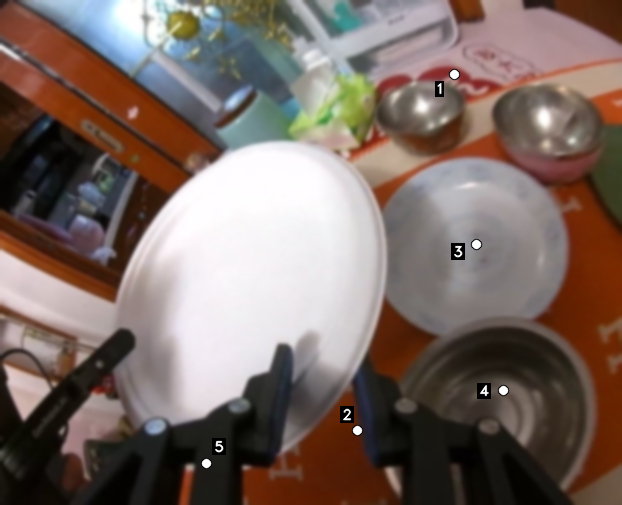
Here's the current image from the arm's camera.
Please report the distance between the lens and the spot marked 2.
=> Somewhere near 8.3 inches.
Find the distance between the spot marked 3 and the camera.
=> I'd estimate 8.8 inches.
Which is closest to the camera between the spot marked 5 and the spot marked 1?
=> The spot marked 5, I think.
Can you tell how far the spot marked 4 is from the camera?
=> That's 6.3 inches.
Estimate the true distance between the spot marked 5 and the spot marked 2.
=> I get 8.2 inches.
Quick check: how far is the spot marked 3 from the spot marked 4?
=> Just about 5.2 inches.
